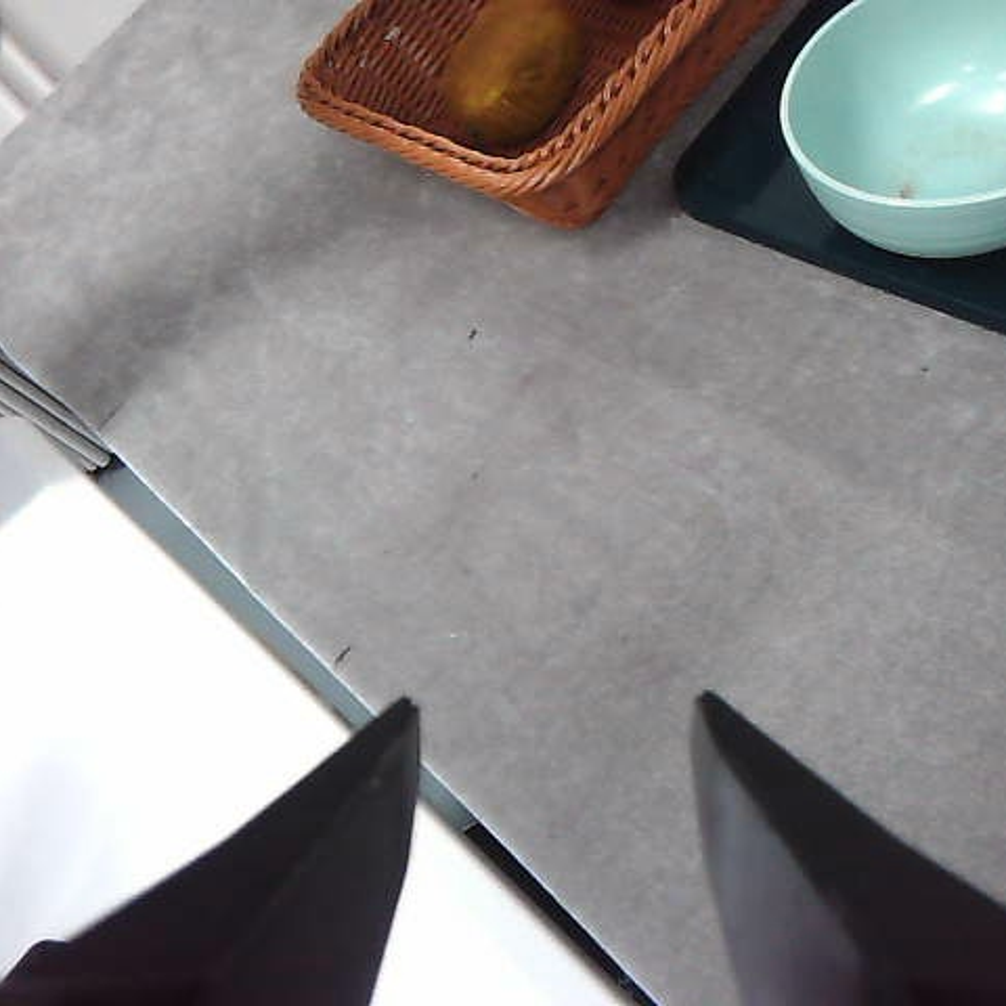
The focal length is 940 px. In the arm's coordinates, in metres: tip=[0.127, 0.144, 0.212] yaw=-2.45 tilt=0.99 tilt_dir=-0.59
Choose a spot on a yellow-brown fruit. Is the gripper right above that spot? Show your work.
Yellow-brown fruit: at (510, 70)
Where the gripper would land: (815, 932)
Offset right in the picture ~ -0.076 m
Offset up in the picture ~ 0.359 m
Picture right, in the arm's axes = (cos(yaw), sin(yaw)) = (cos(-2.45), sin(-2.45)) = (-0.770, -0.638)
Picture up, in the arm's axes = (-sin(yaw), cos(yaw)) = (0.638, -0.770)
Move = offset right * picture right + offset up * picture up = -0.076 * (-0.770, -0.638) + 0.359 * (0.638, -0.770) = (0.288, -0.228) m
Goal = tip + move = (0.127, 0.144) + (0.288, -0.228) = (0.415, -0.084) m
Length of the move = sqrt(0.288**2 + (-0.228)**2) = 0.367 m
Lined up (within 0.02 m)? 0.367 >= 0.02, so no
